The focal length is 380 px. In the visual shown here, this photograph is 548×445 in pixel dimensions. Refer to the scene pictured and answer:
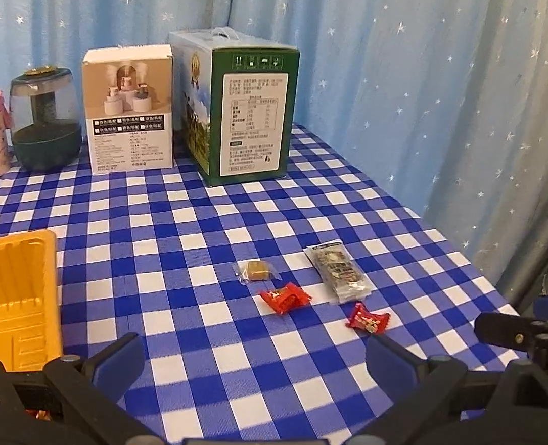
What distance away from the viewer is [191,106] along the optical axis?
1.810 feet

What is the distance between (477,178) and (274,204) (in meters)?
0.758

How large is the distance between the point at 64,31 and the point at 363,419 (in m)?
0.877

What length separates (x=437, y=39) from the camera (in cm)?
79.9

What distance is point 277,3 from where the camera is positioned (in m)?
0.662

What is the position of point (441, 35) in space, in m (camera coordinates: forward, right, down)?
(0.794, 0.419, -0.472)

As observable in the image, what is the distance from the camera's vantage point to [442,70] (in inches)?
33.64

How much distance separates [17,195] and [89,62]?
226 mm

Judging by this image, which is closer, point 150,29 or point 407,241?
point 407,241

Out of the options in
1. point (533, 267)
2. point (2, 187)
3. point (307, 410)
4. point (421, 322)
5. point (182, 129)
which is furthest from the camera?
point (533, 267)

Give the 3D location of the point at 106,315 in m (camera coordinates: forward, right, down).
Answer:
(0.330, -0.160, 0.088)

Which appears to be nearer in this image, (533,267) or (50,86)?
(50,86)

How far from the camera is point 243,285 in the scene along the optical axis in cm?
39.2

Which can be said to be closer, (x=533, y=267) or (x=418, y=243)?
(x=418, y=243)

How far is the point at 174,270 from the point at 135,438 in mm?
346

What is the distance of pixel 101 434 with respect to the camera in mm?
57

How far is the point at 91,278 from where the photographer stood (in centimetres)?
36.5

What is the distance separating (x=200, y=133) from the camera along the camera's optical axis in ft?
1.733

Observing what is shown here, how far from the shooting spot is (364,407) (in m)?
0.285

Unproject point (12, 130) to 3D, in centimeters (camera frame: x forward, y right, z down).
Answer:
(50.6, -43.1, -16.1)

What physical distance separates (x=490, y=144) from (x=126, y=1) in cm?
99.3

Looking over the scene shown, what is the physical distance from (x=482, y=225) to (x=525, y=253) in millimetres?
276

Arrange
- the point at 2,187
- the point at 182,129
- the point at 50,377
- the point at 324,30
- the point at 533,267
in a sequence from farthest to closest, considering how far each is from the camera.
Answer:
the point at 533,267 → the point at 324,30 → the point at 182,129 → the point at 2,187 → the point at 50,377
